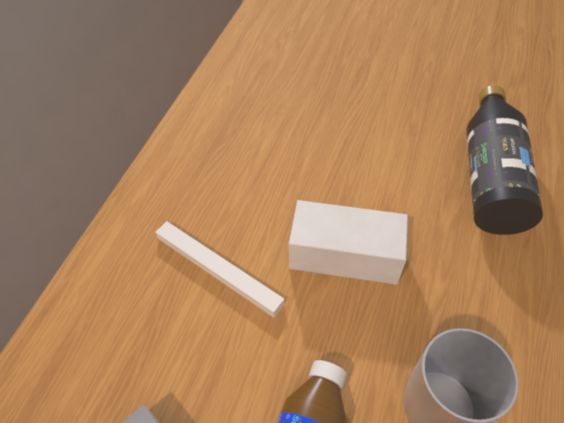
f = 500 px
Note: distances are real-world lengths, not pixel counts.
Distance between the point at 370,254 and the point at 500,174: 16.2 cm
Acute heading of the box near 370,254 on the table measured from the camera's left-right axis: 10°
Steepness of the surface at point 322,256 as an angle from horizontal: 90°
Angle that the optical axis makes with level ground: 55°
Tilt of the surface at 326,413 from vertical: 70°
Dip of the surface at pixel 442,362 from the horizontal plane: 87°
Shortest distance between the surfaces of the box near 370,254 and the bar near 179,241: 3.5 cm
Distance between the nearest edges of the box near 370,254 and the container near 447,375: 8.6 cm
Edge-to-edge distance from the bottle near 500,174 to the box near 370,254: 7.4 cm
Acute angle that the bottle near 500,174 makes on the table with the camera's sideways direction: 81°
